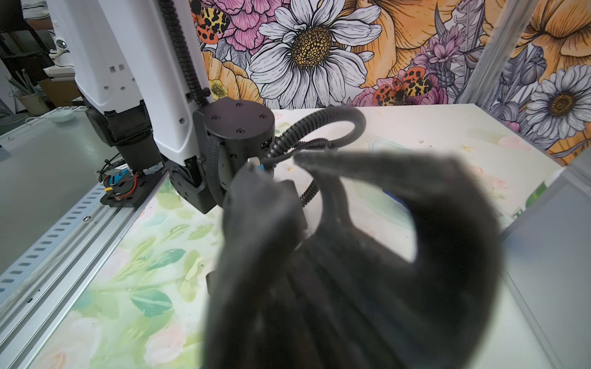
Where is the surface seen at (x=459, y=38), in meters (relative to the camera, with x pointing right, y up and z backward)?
(0.400, 0.341, -0.489)

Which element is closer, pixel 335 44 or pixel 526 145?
pixel 526 145

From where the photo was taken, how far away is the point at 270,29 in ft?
1.648

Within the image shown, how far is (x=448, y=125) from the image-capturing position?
47.7cm

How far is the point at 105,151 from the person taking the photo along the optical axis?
46.7cm

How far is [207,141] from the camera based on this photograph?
0.192 metres

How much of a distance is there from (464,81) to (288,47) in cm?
46.8

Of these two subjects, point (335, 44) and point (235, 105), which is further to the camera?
point (335, 44)

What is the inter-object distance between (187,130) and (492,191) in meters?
0.441

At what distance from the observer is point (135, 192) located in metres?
0.352

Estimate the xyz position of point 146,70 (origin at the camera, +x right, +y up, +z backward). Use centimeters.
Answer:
(-11.4, 9.1, -16.4)

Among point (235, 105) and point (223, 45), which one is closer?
point (235, 105)

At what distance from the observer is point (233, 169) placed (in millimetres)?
179

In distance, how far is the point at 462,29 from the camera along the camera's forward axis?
477 millimetres

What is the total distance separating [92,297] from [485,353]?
1.366 ft

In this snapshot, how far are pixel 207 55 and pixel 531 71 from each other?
0.738 meters

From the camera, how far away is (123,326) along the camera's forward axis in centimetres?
22.0
